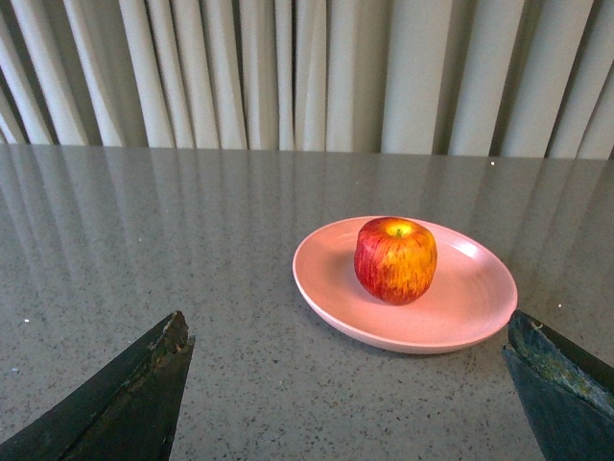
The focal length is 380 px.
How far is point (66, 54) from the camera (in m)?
0.667
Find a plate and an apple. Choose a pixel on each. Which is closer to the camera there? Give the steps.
Plate: pixel (470, 302), depth: about 33.1 cm
Apple: pixel (395, 256), depth: about 29.6 cm
Depths: 29.6 < 33.1
Answer: apple
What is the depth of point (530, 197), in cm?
56.5
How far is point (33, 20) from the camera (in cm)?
62.1
